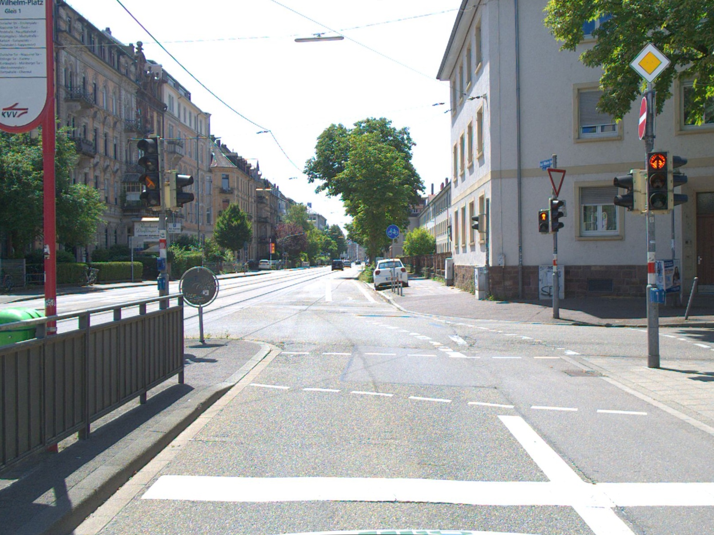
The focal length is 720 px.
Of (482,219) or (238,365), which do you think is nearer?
(238,365)

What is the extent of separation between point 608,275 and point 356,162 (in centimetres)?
3254

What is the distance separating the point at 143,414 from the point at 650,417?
4.96 meters

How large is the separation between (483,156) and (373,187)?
27286 mm

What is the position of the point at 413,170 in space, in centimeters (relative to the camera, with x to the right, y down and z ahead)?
(510, -837, 6513)

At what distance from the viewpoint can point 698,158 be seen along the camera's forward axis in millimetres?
21420

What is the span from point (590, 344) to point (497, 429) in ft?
22.8

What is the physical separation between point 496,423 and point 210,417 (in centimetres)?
278

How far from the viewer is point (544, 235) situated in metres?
23.4

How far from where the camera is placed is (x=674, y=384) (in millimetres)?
9002

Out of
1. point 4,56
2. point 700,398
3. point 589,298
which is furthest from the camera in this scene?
point 589,298

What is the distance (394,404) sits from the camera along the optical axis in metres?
7.80

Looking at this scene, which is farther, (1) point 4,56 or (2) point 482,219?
(2) point 482,219

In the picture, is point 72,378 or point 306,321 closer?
point 72,378

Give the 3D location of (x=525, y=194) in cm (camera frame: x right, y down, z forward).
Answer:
(555, -231, 2364)

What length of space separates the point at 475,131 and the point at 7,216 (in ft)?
77.0

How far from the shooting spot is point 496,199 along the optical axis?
943 inches

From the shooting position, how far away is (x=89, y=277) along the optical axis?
138ft

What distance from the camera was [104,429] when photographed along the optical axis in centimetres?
601

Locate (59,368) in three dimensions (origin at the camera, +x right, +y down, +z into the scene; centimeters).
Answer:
(-211, 69, 516)

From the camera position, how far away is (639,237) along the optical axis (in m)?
22.2

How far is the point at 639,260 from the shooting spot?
2228cm

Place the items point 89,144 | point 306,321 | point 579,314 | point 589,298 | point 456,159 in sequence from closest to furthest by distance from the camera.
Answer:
point 306,321 < point 579,314 < point 589,298 < point 456,159 < point 89,144
